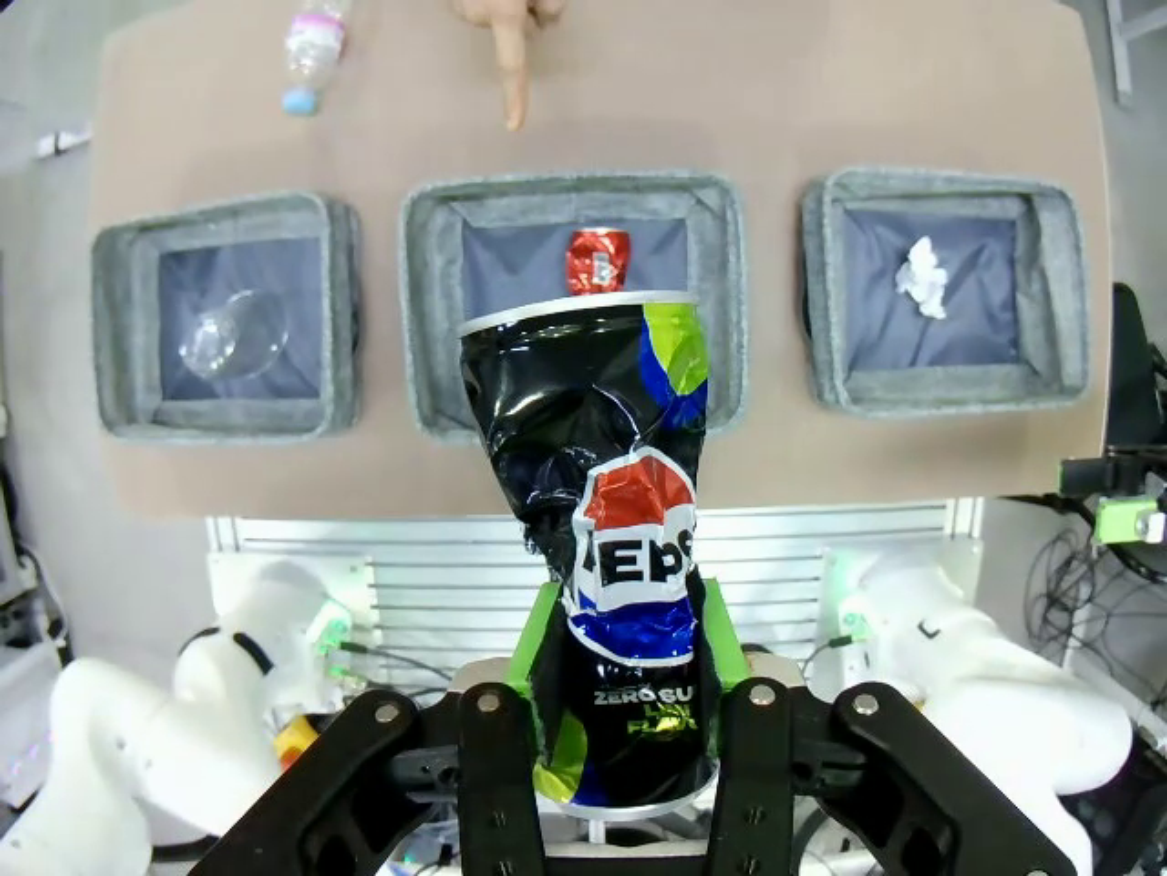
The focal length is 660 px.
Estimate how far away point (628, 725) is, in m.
0.13
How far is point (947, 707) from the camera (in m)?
0.48
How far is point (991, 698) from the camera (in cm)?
45.9
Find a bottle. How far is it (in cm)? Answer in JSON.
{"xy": [318, 28], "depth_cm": 50.1}
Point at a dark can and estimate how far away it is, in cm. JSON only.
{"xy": [586, 387], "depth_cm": 12.2}
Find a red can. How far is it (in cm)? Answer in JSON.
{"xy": [602, 250], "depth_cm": 54.7}
